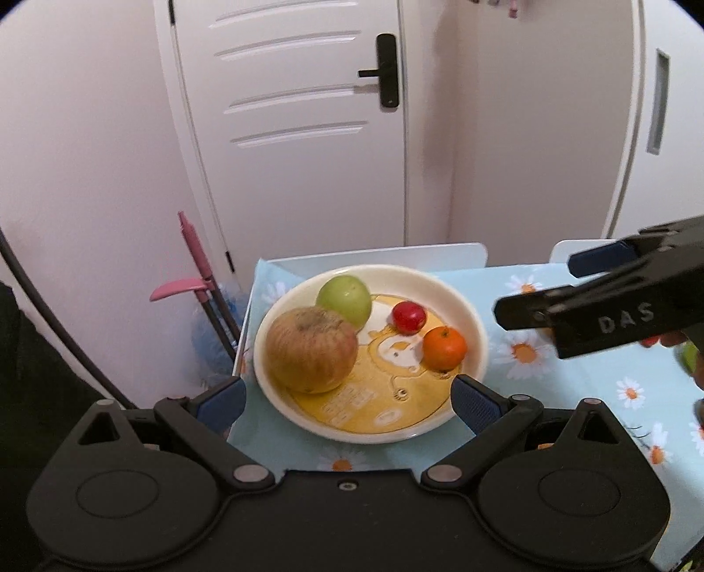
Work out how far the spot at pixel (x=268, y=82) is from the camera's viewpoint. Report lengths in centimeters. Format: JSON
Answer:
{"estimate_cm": 89.8}
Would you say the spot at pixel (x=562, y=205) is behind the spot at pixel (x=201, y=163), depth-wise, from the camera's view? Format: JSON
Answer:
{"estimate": false}
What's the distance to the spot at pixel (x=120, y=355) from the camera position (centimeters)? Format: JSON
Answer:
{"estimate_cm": 65.7}
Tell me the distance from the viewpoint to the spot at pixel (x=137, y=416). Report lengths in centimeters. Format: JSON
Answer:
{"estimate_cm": 8.1}
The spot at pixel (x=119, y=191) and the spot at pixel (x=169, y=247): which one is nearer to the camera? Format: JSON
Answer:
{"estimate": "spot at pixel (x=119, y=191)"}
